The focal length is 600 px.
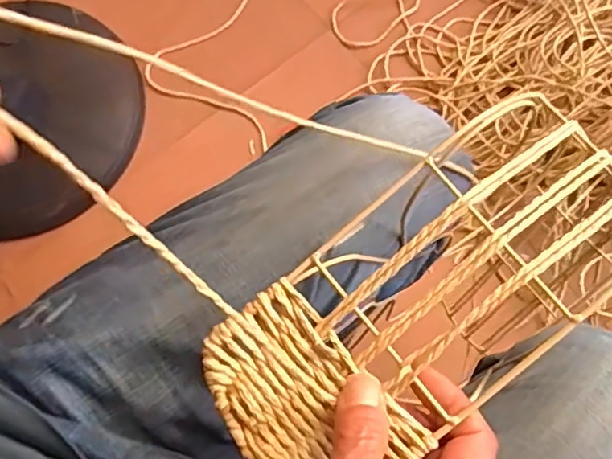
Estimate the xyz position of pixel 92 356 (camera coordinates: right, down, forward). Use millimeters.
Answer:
(-124, 75, 375)

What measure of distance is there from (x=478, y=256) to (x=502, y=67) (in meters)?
0.634

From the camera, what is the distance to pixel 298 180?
38.4 cm

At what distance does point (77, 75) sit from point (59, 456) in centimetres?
68.4

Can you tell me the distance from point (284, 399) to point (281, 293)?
56 mm

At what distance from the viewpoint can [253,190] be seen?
0.394 m

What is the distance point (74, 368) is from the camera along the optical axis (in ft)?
1.237

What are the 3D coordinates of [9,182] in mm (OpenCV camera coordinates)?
(-400, -64, 892)

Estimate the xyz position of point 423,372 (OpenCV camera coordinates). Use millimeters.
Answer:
(60, 73, 303)

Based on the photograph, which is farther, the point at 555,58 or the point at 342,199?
the point at 555,58

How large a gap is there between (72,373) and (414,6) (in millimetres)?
757

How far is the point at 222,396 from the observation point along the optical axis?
328 mm

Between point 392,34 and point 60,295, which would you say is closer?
point 60,295

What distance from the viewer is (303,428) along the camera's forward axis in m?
0.314

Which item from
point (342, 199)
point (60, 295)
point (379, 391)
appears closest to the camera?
point (379, 391)

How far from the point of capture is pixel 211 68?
0.947 m

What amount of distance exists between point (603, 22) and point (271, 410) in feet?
2.550

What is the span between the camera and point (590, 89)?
2.517ft

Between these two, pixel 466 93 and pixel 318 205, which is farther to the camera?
pixel 466 93

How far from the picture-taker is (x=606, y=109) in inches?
29.87

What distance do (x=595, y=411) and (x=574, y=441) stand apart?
0.021 meters

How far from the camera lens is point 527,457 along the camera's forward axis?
308 millimetres

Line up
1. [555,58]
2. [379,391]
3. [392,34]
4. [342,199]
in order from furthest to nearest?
1. [392,34]
2. [555,58]
3. [342,199]
4. [379,391]
